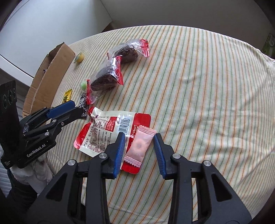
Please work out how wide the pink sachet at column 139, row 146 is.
Roughly 0.8 inches.
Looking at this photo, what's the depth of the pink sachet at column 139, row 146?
Roughly 4.7 inches.
